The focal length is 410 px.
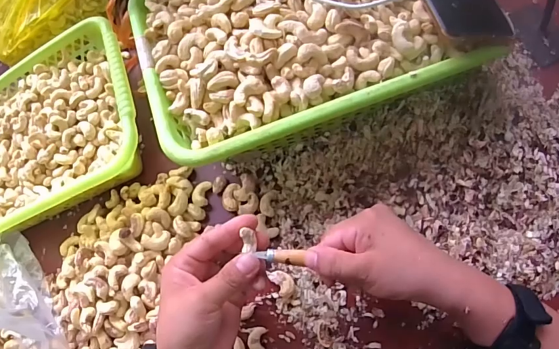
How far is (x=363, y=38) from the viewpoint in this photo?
330 mm

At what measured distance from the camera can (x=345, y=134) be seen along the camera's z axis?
393 mm

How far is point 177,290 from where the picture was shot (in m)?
0.28

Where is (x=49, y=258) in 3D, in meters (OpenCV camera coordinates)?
(-0.275, 0.099, 0.423)

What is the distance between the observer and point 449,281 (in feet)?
0.84

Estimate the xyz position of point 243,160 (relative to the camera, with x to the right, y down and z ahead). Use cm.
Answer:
(-3.6, -1.4, 41.1)

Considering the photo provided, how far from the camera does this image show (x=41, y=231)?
44.0cm

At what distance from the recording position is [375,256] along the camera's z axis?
0.878 feet

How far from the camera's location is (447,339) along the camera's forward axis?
320 millimetres

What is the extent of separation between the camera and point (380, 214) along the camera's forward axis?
11.12 inches

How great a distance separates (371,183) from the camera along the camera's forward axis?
0.37m
